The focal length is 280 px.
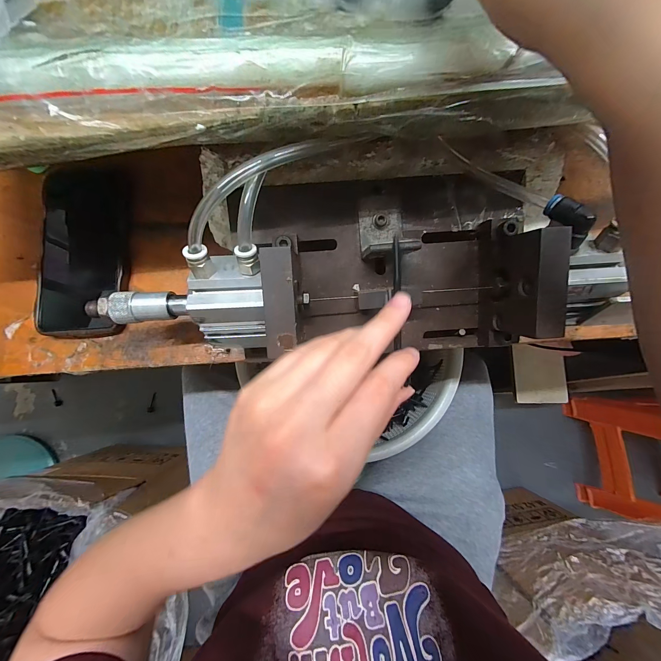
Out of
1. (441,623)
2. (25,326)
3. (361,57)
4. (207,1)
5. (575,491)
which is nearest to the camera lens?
(361,57)

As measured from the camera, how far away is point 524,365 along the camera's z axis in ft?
2.65

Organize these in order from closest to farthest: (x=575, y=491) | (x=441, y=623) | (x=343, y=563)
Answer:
(x=441, y=623) → (x=343, y=563) → (x=575, y=491)

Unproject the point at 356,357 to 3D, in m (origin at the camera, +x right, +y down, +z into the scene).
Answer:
(0.011, 0.012, 0.127)

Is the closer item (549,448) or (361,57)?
(361,57)

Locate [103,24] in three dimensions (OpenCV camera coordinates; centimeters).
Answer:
(-12.9, -17.4, 16.2)

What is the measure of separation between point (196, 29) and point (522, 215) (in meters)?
0.26

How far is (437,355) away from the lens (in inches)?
19.47

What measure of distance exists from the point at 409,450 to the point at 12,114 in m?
0.50

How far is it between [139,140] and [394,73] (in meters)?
0.14

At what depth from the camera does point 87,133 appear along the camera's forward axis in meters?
0.15

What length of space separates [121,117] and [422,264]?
22.1cm

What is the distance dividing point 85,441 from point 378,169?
1.25 m

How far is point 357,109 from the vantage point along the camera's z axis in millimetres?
155

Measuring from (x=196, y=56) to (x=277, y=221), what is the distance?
0.372ft

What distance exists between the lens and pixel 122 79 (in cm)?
14.3

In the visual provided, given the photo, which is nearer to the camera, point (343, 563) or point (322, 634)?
point (322, 634)

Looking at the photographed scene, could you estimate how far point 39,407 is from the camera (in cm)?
95.5

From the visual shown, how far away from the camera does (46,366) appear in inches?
10.59

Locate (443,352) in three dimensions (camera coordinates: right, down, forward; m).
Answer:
(0.191, 0.037, 0.480)

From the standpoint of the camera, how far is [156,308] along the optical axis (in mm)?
209

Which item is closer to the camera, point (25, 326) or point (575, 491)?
point (25, 326)

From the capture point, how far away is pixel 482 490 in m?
0.38
